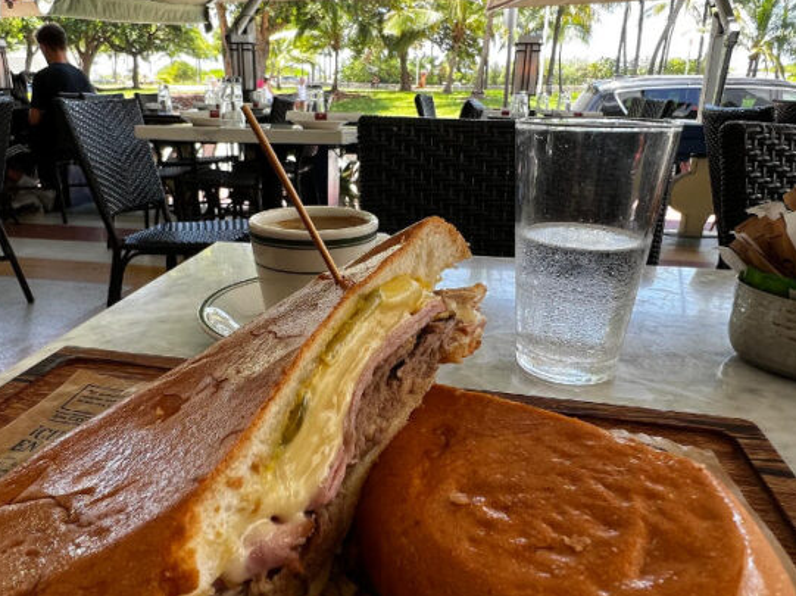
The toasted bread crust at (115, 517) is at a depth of 14.3 cm.
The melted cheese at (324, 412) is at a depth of 16.1 cm.
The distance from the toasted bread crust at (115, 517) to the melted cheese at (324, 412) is 4.6 cm.
